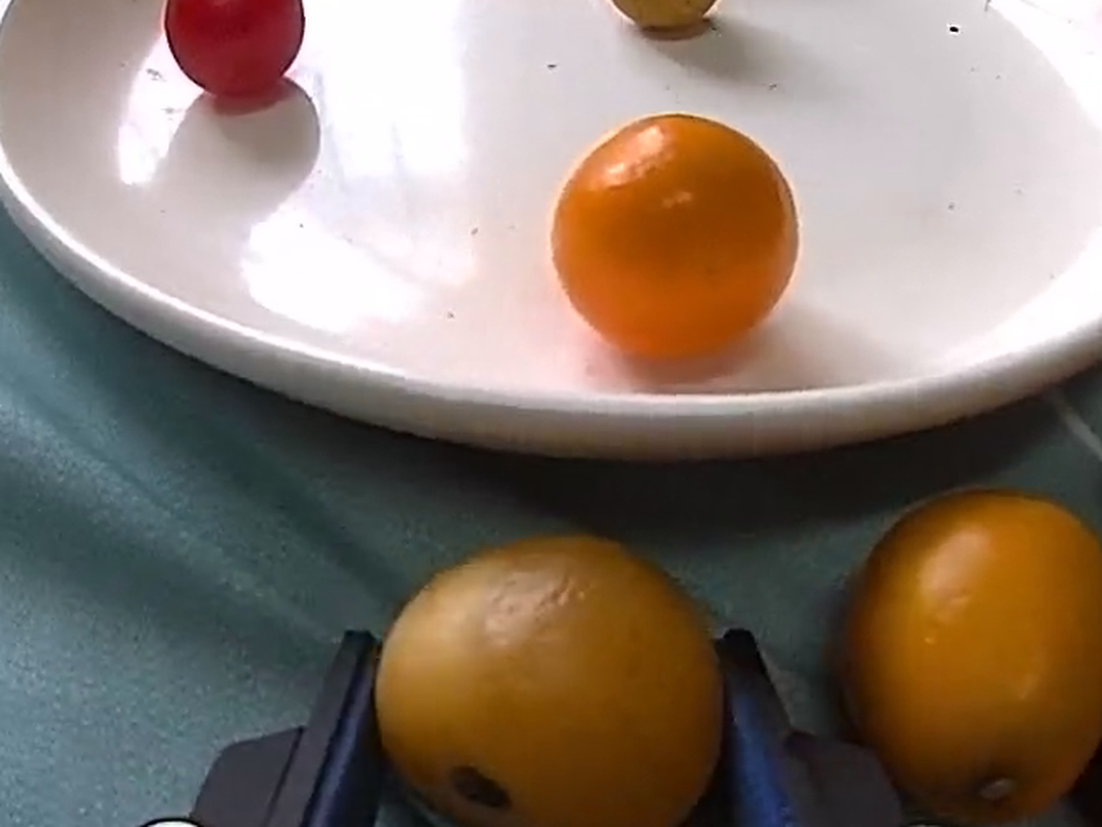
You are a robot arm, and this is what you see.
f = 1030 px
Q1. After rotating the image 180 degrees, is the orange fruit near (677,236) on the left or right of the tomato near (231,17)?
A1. Left.

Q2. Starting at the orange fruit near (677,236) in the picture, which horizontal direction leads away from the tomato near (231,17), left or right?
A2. Right.

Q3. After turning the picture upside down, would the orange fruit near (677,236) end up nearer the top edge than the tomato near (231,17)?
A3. Yes.

